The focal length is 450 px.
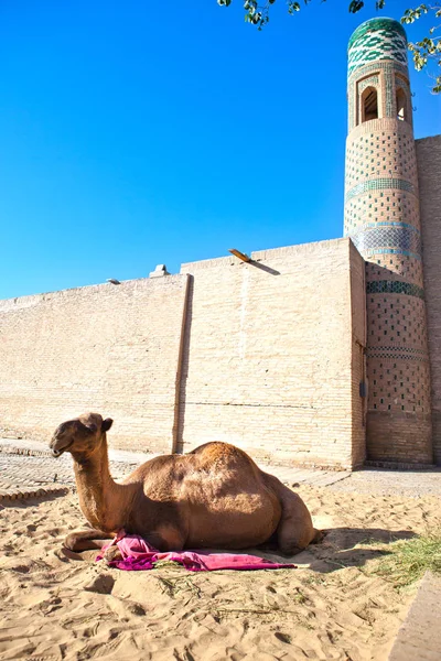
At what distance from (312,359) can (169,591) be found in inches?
370

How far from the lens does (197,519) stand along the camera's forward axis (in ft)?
11.8

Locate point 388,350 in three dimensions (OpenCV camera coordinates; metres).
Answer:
(4.85, 0.59, 12.91)

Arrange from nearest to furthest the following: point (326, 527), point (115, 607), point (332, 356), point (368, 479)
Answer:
point (115, 607) → point (326, 527) → point (368, 479) → point (332, 356)

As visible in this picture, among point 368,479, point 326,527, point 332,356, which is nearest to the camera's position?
point 326,527

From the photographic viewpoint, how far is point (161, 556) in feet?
10.7

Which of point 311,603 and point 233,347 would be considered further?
point 233,347

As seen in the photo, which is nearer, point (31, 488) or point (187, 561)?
point (187, 561)

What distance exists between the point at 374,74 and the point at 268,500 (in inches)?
636

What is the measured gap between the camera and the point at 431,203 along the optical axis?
14703mm

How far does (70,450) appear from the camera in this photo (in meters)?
3.24

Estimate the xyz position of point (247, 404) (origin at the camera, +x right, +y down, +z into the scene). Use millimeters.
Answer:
(741, 2042, 12273)

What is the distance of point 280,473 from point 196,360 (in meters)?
4.74

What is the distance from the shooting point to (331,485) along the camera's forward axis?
805 centimetres

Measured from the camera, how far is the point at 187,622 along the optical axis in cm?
232

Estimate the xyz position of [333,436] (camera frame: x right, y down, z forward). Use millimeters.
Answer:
(2765, 2603, 10945)

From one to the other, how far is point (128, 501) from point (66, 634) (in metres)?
1.50

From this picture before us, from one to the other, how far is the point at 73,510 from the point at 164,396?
8.55 m

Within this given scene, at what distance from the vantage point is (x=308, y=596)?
2.79 metres

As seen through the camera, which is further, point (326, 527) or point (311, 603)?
point (326, 527)

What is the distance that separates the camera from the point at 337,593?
113 inches

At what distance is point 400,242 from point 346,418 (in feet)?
19.7

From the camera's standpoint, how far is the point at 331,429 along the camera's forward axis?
11016 millimetres
